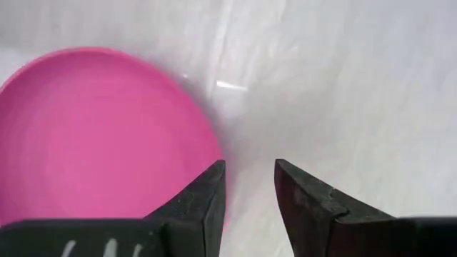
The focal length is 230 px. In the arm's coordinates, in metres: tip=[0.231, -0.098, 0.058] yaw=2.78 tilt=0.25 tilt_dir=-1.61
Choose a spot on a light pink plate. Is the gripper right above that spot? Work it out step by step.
Light pink plate: pixel (108, 143)
Going straight down, the gripper lands at: (251, 144)
Gap right in the image: about -0.117 m
Gap up in the image: about 0.001 m
Image right, in the arm's axes = (cos(yaw), sin(yaw)) = (cos(2.78), sin(2.78)) = (-0.935, 0.354)
Image up, in the arm's axes = (-sin(yaw), cos(yaw)) = (-0.354, -0.935)
Move = gap right * image right + gap up * image up = -0.117 * (-0.935, 0.354) + 0.001 * (-0.354, -0.935) = (0.109, -0.042) m
New position = tip + move = (0.231, -0.098) + (0.109, -0.042) = (0.340, -0.140) m
Distance to move = sqrt(0.109^2 + (-0.042)^2) = 0.117 m
Lined up (within 0.02 m)? 0.117 >= 0.02, so no
